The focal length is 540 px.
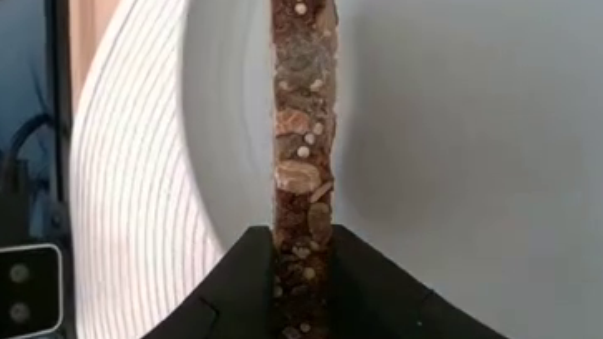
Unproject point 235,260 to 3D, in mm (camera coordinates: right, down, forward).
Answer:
(-11, 15, 86)

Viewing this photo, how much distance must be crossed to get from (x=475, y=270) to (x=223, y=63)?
0.102 meters

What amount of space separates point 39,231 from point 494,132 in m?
0.214

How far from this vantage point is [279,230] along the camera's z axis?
9.5 centimetres

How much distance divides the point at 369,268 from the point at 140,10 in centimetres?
18.7

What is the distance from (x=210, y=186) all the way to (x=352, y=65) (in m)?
0.061

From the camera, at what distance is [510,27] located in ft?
0.492

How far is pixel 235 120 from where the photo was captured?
0.182 meters

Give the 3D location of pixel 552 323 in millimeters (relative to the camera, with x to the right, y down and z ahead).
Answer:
(63, 39, 143)

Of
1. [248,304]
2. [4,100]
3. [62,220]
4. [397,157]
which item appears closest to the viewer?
[248,304]

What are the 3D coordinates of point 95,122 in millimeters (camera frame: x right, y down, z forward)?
(-98, -22, 244)

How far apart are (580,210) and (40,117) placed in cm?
25.1

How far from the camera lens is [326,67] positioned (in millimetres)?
93

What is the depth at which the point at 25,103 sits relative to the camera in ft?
1.751

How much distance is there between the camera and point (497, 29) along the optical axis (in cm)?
15.2

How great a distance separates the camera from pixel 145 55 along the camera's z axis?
0.743 feet

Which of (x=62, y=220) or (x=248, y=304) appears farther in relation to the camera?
(x=62, y=220)

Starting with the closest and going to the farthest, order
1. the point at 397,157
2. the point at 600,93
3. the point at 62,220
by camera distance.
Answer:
the point at 600,93, the point at 397,157, the point at 62,220

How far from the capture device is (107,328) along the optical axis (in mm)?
242

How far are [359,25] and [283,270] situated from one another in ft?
0.334

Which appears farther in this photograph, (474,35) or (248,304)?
(474,35)

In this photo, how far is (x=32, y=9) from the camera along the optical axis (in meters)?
0.526

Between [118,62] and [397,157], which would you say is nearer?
[397,157]
